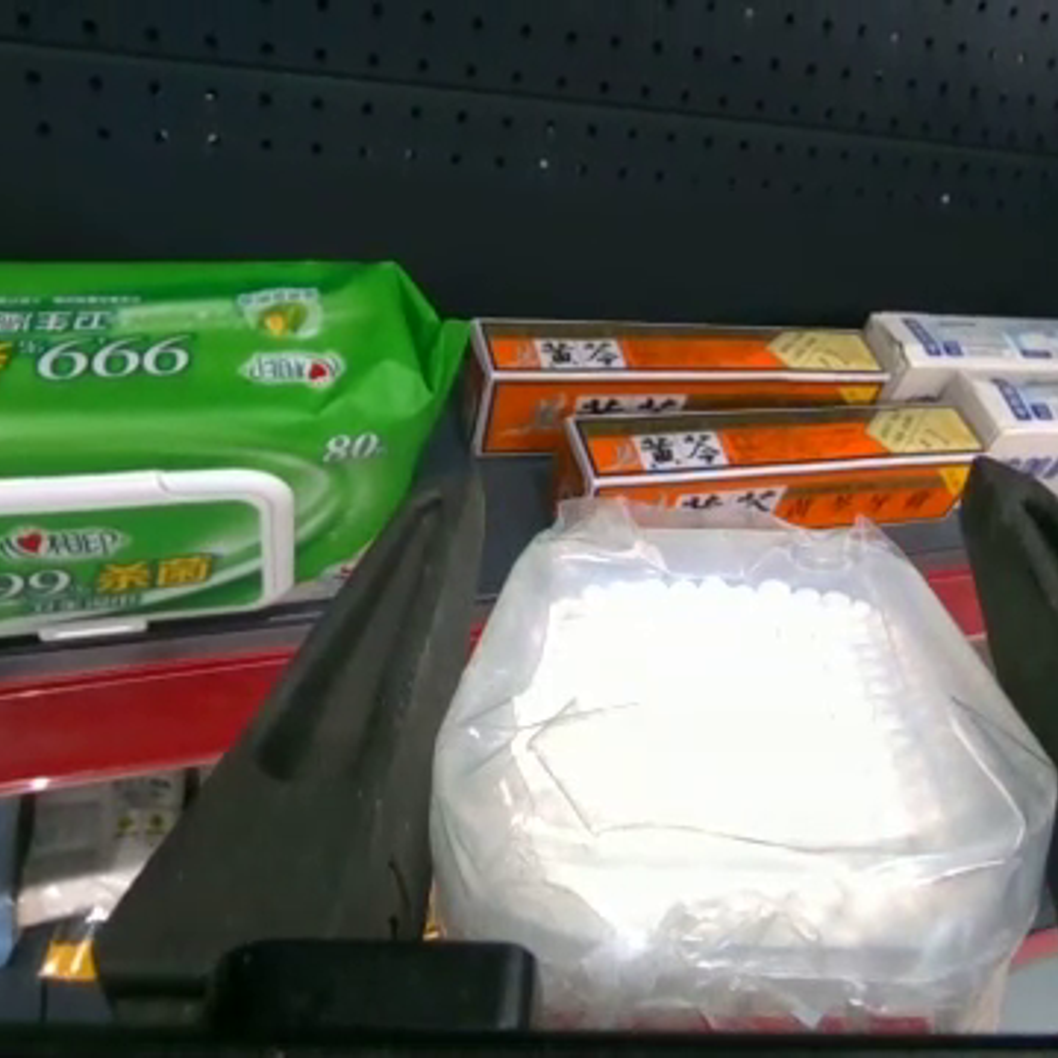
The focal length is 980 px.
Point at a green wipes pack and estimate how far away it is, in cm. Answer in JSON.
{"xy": [42, 451], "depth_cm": 23.8}
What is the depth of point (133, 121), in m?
0.468
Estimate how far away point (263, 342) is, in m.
0.270
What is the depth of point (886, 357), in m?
0.448
